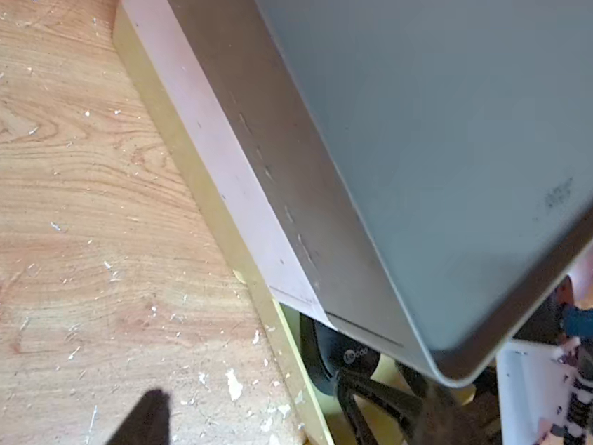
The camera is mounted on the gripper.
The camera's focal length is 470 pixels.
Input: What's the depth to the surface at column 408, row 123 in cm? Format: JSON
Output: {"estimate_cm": 15.9}
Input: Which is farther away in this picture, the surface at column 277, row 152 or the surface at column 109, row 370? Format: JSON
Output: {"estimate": "surface at column 109, row 370"}
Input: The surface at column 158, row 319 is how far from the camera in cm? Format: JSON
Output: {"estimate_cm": 33.5}
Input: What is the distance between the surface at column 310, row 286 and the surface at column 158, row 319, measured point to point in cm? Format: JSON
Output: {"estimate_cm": 16.0}
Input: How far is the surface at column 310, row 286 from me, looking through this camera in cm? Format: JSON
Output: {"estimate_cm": 21.5}
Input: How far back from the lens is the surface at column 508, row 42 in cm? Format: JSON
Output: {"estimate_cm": 17.9}
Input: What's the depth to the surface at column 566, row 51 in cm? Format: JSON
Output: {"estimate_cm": 19.4}
